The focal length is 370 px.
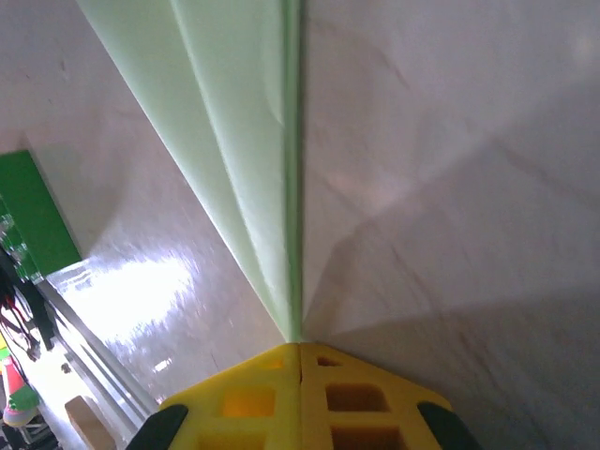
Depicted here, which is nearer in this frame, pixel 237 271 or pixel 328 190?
pixel 328 190

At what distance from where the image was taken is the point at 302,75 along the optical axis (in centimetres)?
6.4

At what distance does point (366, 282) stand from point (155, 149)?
0.232 feet

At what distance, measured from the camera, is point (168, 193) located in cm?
10.8

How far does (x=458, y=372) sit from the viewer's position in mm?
65

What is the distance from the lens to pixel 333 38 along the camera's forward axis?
0.058 m

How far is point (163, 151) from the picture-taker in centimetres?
10.1

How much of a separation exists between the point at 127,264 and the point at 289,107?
0.372 ft

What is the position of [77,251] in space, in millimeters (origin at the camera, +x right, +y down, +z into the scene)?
(-113, 13, 188)

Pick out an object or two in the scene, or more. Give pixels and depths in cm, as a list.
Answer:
- plane [272,159]: 7.4 cm

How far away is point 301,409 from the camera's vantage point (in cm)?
6.2

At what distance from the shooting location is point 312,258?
78 mm

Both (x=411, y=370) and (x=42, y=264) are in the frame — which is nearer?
(x=411, y=370)

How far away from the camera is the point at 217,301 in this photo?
0.112m

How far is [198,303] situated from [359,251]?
0.233 ft

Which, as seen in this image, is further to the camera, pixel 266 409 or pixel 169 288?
pixel 169 288

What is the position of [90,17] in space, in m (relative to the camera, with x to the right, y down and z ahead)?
(-0.057, -0.058, 0.101)

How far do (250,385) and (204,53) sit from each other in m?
0.067
